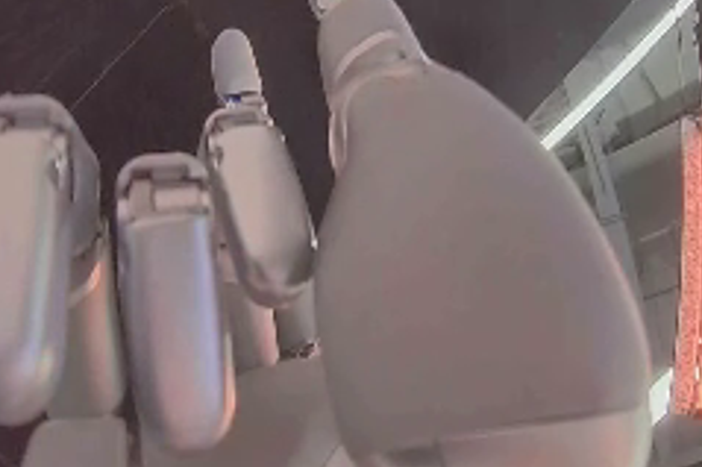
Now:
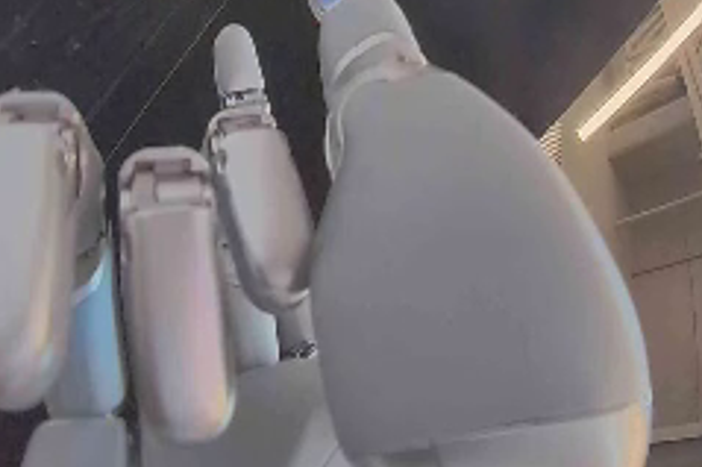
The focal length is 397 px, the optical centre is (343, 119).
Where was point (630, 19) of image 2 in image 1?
[531, 97]
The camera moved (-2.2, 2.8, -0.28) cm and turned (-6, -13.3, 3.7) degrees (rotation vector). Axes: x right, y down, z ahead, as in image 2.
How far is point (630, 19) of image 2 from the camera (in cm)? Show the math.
Match in image 1: (531, 97)
Lens distortion: too large to triangulate
Depth ≈ 109.5 cm
